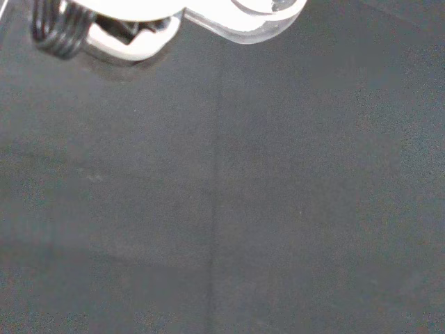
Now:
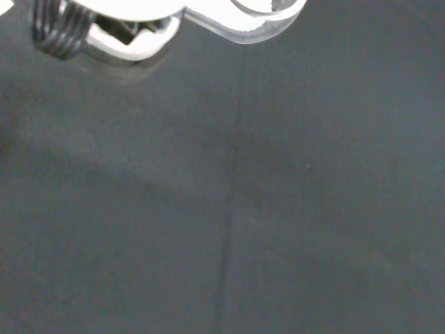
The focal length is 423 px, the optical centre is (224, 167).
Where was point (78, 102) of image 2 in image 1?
[29, 179]
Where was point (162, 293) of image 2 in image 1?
out of view
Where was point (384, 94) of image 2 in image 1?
[382, 119]
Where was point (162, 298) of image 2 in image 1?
out of view
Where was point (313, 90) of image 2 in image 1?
[300, 126]
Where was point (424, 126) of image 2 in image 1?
[432, 148]
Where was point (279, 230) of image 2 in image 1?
[269, 293]
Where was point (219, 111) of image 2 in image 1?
[192, 165]
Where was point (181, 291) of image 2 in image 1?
out of view
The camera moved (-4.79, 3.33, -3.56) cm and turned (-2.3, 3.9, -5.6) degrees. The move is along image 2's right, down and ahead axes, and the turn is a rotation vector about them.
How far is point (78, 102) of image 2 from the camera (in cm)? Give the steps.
Same point in image 1: (29, 179)
Lens distortion: small
Corrected for the turn = (29, 179) rotated by (2.3, -3.9, 5.6) degrees = (-7, 141)
Shift in x = -7 - 78 = -85 px
Pixels from centre = -7 - 224 = -231 px
Depth = (focal length · move right - pixels from centre · move ahead) / shift = (423 · (-4.79) - (-231) · (-3.56)) / (-85) = (-2026.17 - 822.36) / (-85) = -2848.53 / (-85) = 33.5 cm
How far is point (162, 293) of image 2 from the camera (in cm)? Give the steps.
Same point in image 1: out of view, so can't triangulate
Depth by eye ≈ 31.7 cm
